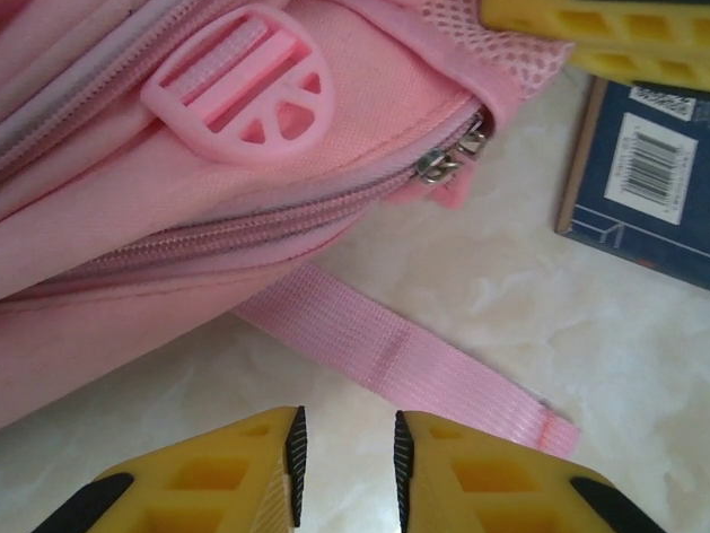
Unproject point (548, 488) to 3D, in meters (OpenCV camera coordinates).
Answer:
(0.027, 0.031, 0.061)

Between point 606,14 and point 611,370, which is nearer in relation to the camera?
point 606,14

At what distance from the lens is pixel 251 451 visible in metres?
0.071

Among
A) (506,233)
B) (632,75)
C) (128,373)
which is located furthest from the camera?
(506,233)

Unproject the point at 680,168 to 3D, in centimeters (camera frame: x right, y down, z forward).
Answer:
(11.8, -3.5, 16.2)

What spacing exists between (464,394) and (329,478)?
0.169 ft

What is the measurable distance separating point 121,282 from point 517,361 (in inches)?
4.87

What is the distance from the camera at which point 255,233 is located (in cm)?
9.9

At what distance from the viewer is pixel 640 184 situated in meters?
0.158

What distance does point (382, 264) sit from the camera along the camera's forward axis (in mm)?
148

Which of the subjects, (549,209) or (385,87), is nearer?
(385,87)

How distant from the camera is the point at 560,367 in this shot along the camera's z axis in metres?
0.154

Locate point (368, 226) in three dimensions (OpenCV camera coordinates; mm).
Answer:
(4, -13, 149)

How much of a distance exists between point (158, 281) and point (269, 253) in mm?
25

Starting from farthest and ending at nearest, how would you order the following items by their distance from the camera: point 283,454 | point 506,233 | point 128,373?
point 506,233 → point 128,373 → point 283,454

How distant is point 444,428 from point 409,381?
6.5cm

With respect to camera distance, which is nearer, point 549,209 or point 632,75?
point 632,75

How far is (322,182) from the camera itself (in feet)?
0.313

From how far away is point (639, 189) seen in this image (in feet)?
0.518

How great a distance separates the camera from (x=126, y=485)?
6.1 cm

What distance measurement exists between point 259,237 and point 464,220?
0.081m

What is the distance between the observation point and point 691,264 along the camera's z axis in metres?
0.158

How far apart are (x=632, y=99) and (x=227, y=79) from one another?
14.9 cm
